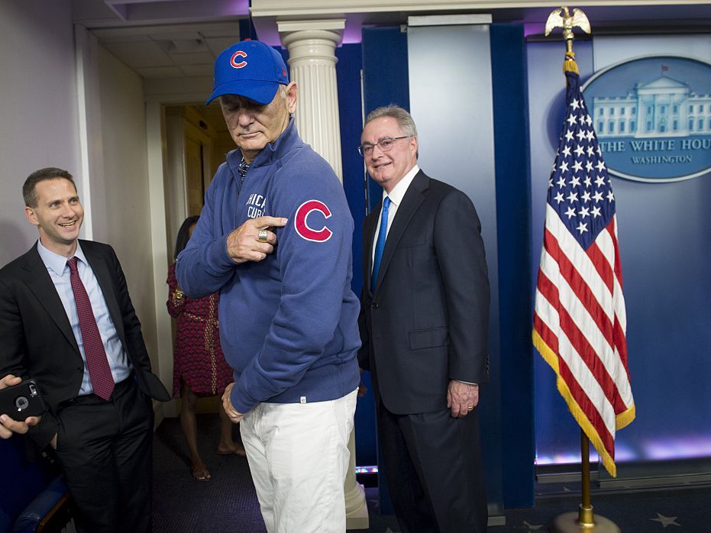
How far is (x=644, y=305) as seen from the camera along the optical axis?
329 cm

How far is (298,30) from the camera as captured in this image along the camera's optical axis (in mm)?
2819

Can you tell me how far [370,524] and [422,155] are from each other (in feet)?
6.15

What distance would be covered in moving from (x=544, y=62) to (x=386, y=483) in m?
2.45

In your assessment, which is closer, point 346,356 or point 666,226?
point 346,356

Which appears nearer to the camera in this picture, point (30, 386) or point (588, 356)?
point (30, 386)

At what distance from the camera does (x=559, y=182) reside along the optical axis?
8.94ft

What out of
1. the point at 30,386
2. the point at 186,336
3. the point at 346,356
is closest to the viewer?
the point at 346,356

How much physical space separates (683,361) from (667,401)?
0.24 metres

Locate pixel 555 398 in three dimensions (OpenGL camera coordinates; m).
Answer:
(1.16, -0.77, -3.41)

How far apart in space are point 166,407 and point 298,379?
4.07 meters

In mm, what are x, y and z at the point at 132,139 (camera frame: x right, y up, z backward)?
(-1704, 972, -4544)

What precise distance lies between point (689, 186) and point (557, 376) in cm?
145

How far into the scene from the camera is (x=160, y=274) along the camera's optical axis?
197 inches

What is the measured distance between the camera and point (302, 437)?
1.34 metres

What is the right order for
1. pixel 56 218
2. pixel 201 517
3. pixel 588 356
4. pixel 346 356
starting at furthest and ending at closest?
pixel 201 517
pixel 588 356
pixel 56 218
pixel 346 356

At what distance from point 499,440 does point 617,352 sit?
28.2 inches

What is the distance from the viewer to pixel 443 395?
224cm

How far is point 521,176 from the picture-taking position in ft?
9.71

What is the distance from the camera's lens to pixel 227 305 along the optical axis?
1.43 meters

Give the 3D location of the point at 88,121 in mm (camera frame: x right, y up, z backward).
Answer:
(-1597, 872, -3565)

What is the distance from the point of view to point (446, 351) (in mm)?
2233

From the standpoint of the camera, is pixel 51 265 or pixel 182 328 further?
pixel 182 328
